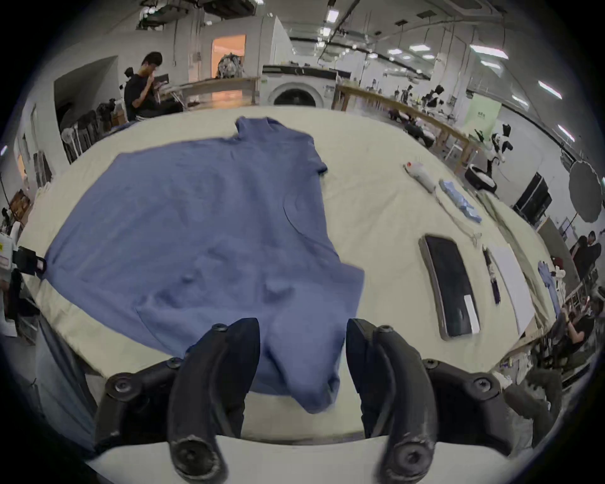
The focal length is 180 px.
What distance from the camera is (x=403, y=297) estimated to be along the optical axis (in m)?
0.18

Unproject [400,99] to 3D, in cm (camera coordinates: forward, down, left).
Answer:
(439.6, -507.9, -350.7)

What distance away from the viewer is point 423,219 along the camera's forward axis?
0.28m

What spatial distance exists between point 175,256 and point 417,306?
30.2 centimetres

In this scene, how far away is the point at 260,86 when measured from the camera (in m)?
1.03

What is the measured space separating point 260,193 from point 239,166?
105mm

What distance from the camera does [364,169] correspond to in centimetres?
36.2

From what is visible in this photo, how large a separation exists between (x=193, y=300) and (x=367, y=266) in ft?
0.66

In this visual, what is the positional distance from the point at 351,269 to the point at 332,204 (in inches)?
4.72

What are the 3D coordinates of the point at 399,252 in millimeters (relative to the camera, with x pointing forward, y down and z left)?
(225, 14, -134)

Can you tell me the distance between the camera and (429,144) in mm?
2970

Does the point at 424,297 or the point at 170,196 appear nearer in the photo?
the point at 424,297

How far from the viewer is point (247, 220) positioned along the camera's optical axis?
233mm

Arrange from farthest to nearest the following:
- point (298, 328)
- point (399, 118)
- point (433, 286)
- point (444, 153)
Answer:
point (399, 118), point (444, 153), point (433, 286), point (298, 328)

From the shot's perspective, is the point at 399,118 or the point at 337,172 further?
the point at 399,118

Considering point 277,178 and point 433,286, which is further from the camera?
point 277,178

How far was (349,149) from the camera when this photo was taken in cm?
43.2

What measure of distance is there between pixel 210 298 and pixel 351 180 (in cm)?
30.6

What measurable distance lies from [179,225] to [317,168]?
0.802 feet

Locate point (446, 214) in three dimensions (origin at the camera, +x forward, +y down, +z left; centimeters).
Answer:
(30.6, -6.0, -31.3)

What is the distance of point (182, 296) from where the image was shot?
6.23 inches

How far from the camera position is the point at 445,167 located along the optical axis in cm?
55.0

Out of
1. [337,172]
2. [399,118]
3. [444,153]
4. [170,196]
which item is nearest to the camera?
[170,196]
